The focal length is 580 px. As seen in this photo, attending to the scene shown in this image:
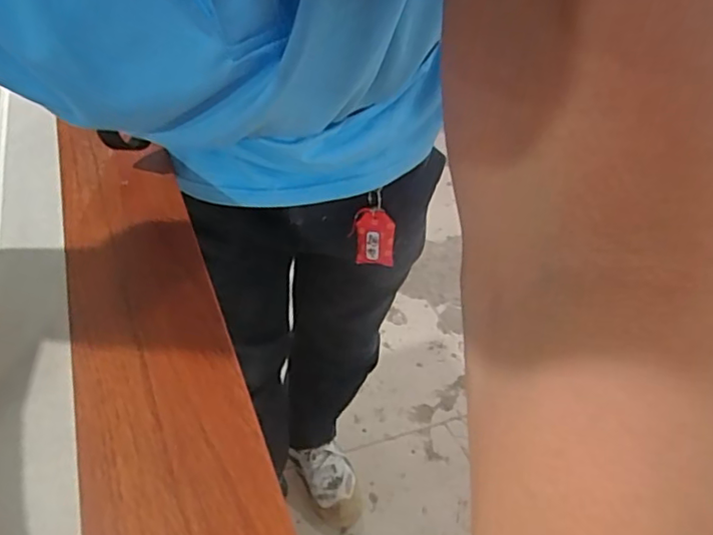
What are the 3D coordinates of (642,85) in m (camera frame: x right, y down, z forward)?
(0.060, -0.038, 0.120)

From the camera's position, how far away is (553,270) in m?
0.123

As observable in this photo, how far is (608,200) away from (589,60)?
31 mm

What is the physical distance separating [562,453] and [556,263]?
38 millimetres

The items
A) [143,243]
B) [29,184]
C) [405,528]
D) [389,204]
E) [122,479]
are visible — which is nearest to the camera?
[122,479]

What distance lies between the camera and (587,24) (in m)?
0.124

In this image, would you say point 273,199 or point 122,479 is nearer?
point 122,479

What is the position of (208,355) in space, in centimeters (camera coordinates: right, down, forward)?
(-9.9, 5.9, 38.7)

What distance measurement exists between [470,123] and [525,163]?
2.1 cm

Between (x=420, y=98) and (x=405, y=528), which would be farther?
(x=405, y=528)

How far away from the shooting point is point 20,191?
511 millimetres

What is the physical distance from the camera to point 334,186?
0.635 metres

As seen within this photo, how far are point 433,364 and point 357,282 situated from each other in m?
0.778

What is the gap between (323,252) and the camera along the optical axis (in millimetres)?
715

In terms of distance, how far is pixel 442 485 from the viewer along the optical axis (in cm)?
125.2

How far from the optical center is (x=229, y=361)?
384 millimetres

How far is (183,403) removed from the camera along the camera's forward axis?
35.5 centimetres

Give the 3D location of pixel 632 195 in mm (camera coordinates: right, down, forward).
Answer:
(56, -15, 117)

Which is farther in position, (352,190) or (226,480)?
(352,190)

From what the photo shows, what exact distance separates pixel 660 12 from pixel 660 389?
7.9 centimetres

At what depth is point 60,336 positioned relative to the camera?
15.19 inches

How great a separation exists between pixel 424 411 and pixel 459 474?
6.68 inches

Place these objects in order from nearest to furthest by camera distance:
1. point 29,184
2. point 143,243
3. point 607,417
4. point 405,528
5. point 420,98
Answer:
point 607,417 → point 143,243 → point 29,184 → point 420,98 → point 405,528
